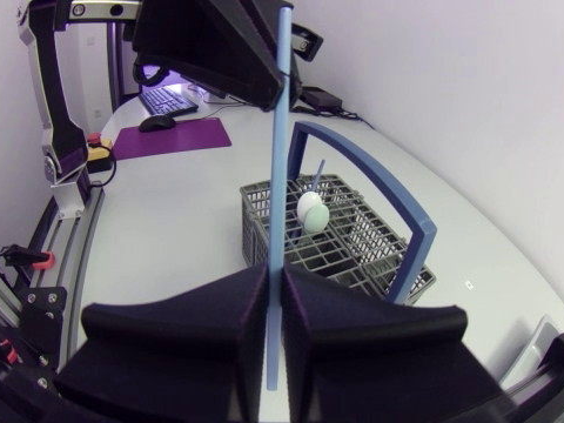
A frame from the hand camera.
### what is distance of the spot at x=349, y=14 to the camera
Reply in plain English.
I'd say 88.9 cm.

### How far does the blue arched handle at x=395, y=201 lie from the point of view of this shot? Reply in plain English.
I'd estimate 18.4 cm.

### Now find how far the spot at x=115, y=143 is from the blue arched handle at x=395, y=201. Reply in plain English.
I get 78.2 cm.

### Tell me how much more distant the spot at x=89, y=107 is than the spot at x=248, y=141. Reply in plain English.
Looks like 137.1 cm.

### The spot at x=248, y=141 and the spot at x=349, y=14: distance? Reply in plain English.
The distance is about 76.2 cm.

